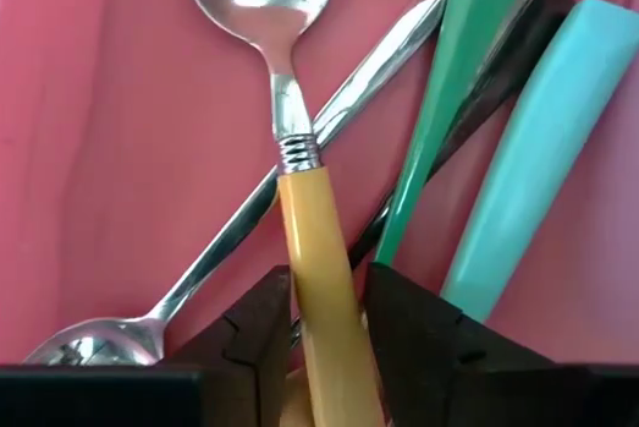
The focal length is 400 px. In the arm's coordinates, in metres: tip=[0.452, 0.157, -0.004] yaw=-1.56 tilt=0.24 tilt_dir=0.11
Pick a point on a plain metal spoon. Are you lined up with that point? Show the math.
Plain metal spoon: pixel (266, 195)
Going straight down, the gripper lands at: (329, 279)
Gap right in the image ≈ -0.017 m
Gap up in the image ≈ 0.023 m
Image right, in the arm's axes = (cos(yaw), sin(yaw)) = (cos(-1.56), sin(-1.56)) = (0.011, -1.000)
Image up, in the arm's axes = (-sin(yaw), cos(yaw)) = (1.000, 0.011)
Move = gap right × image right + gap up × image up = -0.017 × (0.011, -1.000) + 0.023 × (1.000, 0.011) = (0.023, 0.017) m
New position = tip + move = (0.452, 0.157) + (0.023, 0.017) = (0.475, 0.174) m
Distance to move = √(0.023² + 0.017²) = 0.029 m
Lined up (within 0.02 m)? 0.029 ≥ 0.02, so no
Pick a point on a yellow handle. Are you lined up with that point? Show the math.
Yellow handle: pixel (308, 245)
Going straight down, the gripper lands at: (329, 279)
Gap right in the image ≈ -0.006 m
Gap up in the image ≈ 0.012 m
Image right, in the arm's axes = (cos(yaw), sin(yaw)) = (cos(-1.56), sin(-1.56)) = (0.011, -1.000)
Image up, in the arm's axes = (-sin(yaw), cos(yaw)) = (1.000, 0.011)
Move = gap right × image right + gap up × image up = -0.006 × (0.011, -1.000) + 0.012 × (1.000, 0.011) = (0.012, 0.006) m
New position = tip + move = (0.452, 0.157) + (0.012, 0.006) = (0.464, 0.163) m
Distance to move = √(0.012² + 0.006²) = 0.013 m
Lined up (within 0.02 m)? 0.013 < 0.02, so yes
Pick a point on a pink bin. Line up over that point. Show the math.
Pink bin: pixel (47, 170)
Going straight down, the gripper lands at: (329, 279)
Gap right in the image ≈ -0.081 m
Gap up in the image ≈ 0.031 m
Image right, in the arm's axes = (cos(yaw), sin(yaw)) = (cos(-1.56), sin(-1.56)) = (0.011, -1.000)
Image up, in the arm's axes = (-sin(yaw), cos(yaw)) = (1.000, 0.011)
Move = gap right × image right + gap up × image up = -0.081 × (0.011, -1.000) + 0.031 × (1.000, 0.011) = (0.030, 0.081) m
New position = tip + move = (0.452, 0.157) + (0.030, 0.081) = (0.482, 0.238) m
Distance to move = √(0.030² + 0.081²) = 0.086 m
Lined up before moving (within 0.02 m)? 0.086 ≥ 0.02, so no
